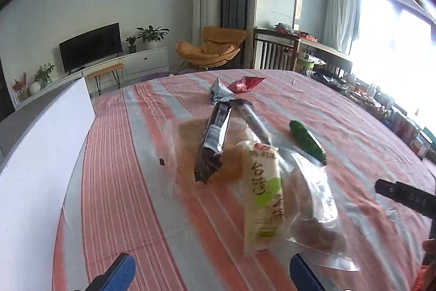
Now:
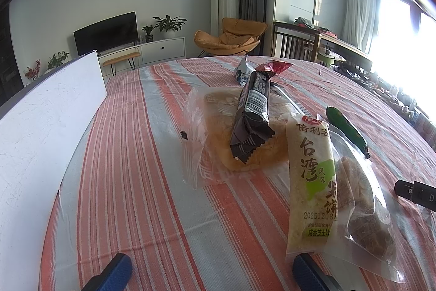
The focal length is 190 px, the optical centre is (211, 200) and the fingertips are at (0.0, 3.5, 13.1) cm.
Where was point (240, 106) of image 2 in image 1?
[202, 139]
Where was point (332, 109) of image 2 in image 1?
[295, 123]
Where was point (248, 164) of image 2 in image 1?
[210, 183]
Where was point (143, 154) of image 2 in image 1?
[131, 175]
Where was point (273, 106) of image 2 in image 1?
[233, 132]
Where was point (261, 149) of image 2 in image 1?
[221, 170]
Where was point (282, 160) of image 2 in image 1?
[240, 177]
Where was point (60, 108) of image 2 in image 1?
[58, 138]
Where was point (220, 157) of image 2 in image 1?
[190, 178]
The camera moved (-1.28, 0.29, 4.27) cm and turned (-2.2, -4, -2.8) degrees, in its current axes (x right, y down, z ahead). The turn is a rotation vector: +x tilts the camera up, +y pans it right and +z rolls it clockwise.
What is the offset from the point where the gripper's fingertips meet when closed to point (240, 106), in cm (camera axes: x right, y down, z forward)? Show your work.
Match in image 1: (202, 139)
Lens distortion: too large to triangulate
Depth ≈ 11.1 cm
Right of the camera ≈ 1.8 cm
Down from the camera ≈ -6.0 cm
From the fingertips = (right, down, depth) - fingertips = (1.8, -6.0, 11.1) - (0.0, 3.5, 13.1) = (1.8, -9.5, -2.0) cm
Would closing now pinch that exact spot? no
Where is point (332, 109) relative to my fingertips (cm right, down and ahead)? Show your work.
Match in image 1: (295, 123)
Lens distortion: too large to triangulate
Depth ≈ 20.4 cm
Right of the camera ≈ 17.0 cm
Down from the camera ≈ -12.7 cm
From the fingertips = (right, down, depth) - fingertips = (17.0, -12.7, 20.4) - (0.0, 3.5, 13.1) = (17.0, -16.2, 7.3) cm
Would closing now pinch that exact spot? no
